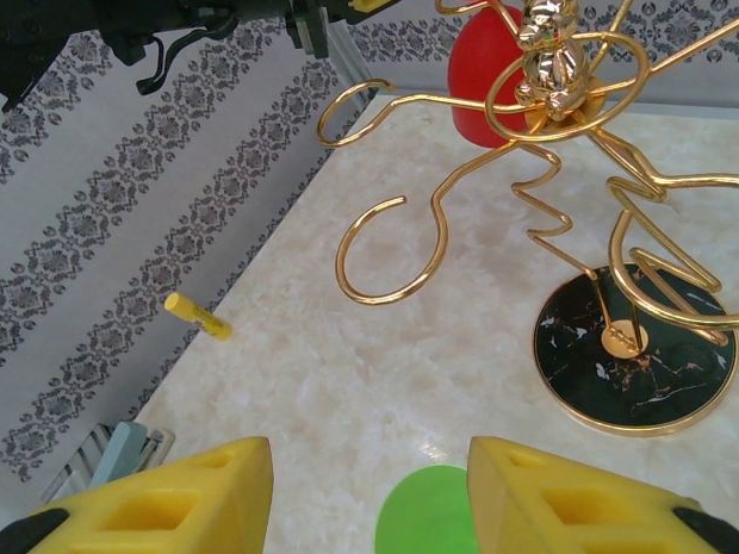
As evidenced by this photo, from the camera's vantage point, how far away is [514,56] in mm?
314

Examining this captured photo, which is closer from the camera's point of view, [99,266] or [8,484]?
[8,484]

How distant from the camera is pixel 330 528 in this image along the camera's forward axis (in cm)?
45.8

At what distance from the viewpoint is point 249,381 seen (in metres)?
0.615

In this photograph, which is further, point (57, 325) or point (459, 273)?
point (57, 325)

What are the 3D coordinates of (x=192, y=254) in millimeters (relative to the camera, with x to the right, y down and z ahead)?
(-285, -36, 754)

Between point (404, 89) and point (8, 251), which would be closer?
point (8, 251)

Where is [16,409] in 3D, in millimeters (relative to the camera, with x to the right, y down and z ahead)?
(-492, 184, 642)

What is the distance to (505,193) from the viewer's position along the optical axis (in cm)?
56.9

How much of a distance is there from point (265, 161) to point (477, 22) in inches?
20.92

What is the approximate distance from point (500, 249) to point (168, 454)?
503 millimetres

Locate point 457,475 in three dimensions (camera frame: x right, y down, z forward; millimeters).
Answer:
(50, 113, 264)

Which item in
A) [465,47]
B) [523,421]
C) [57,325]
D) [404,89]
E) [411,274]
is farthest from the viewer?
[404,89]

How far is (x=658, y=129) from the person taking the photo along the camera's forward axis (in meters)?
0.510

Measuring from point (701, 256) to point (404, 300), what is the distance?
0.972ft

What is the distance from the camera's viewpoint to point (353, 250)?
64.9 centimetres

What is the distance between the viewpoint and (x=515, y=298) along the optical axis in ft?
1.611

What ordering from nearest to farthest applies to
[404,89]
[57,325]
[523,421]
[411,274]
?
[523,421]
[411,274]
[57,325]
[404,89]

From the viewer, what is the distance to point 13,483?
35.7 centimetres

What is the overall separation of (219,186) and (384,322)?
1.240 feet

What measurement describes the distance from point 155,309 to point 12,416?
0.769 feet

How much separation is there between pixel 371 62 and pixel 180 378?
1.994 ft

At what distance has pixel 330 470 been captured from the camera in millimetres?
491
